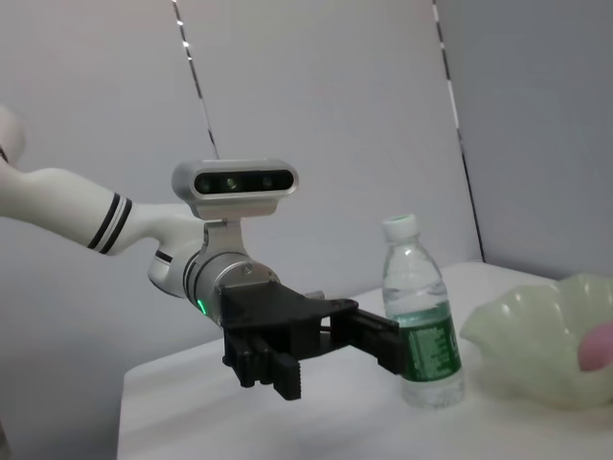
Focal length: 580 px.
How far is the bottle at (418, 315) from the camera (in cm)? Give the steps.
Physical size ~ 17.9 cm
Endpoints: (399, 217), (437, 407)
Size in pixels = sqrt((437 - 399)**2 + (407 - 217)**2) = 194 px
Depth = focal length * physical size / size in pixels = 580 * 17.9 / 194 = 53.5 cm
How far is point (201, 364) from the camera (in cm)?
79.8
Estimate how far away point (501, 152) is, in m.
0.873
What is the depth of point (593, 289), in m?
0.609
